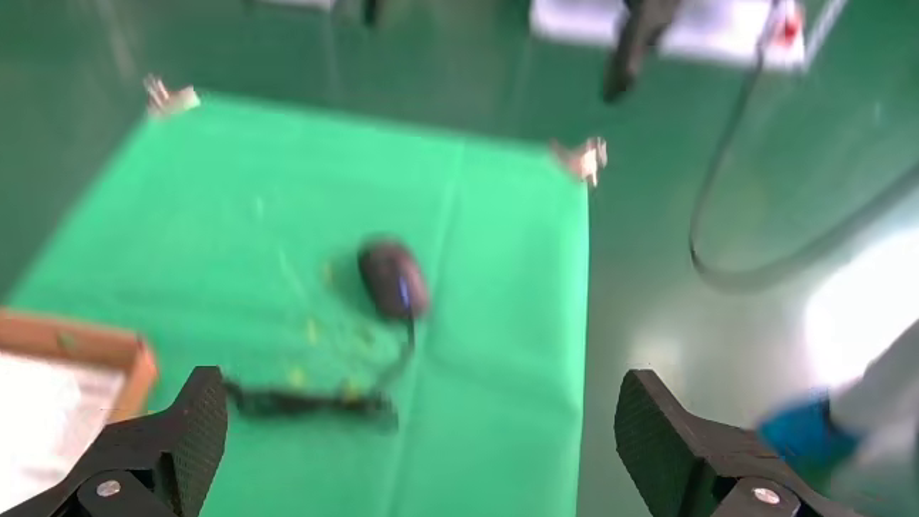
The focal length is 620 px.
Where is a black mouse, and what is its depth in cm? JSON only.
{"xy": [389, 269], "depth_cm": 58.6}
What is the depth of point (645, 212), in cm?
66.3
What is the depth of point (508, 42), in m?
0.82
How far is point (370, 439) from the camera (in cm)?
52.1
